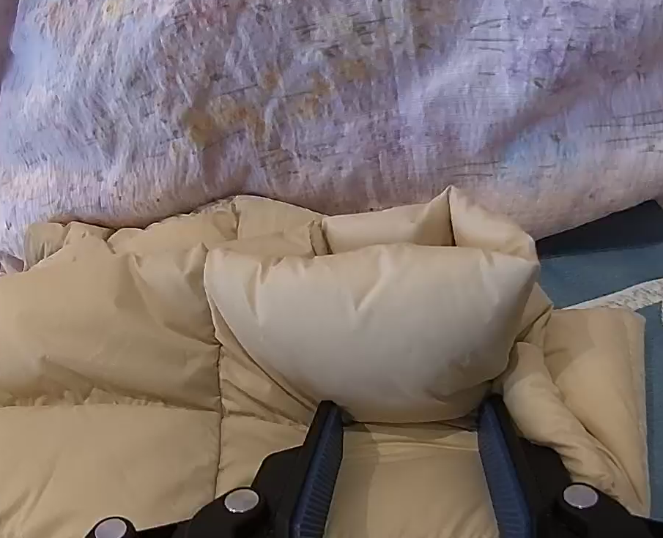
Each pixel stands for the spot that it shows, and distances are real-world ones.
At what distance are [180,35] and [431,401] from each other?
13.7cm

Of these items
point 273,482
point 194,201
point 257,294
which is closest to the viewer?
point 273,482

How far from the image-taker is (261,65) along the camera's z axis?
0.14 metres

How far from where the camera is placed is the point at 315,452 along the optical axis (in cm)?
9.2

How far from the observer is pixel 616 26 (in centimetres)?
10.6

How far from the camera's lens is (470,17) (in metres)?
0.12

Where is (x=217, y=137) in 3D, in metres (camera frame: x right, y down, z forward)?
(-0.042, -0.048, 0.157)

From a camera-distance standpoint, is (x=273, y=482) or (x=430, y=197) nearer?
(x=273, y=482)

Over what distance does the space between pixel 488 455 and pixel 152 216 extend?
0.15m

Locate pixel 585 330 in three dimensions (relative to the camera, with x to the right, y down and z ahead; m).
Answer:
(0.065, 0.015, 0.103)

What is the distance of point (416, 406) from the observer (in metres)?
0.10

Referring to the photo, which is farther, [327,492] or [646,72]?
[646,72]

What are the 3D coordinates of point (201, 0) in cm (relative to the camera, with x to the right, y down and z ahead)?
(-4.6, -8.7, 12.4)

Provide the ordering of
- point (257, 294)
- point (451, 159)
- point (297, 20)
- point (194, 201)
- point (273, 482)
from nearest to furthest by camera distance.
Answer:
1. point (273, 482)
2. point (257, 294)
3. point (297, 20)
4. point (451, 159)
5. point (194, 201)

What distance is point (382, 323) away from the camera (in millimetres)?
93

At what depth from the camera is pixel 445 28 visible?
127mm

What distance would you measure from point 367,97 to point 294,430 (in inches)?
4.25

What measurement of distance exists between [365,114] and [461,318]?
0.09 meters

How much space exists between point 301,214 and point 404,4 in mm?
82

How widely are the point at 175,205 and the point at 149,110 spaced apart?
0.04 meters

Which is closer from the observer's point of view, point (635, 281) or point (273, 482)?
point (273, 482)

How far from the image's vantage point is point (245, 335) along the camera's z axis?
109 mm

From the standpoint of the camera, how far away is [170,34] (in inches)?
5.21
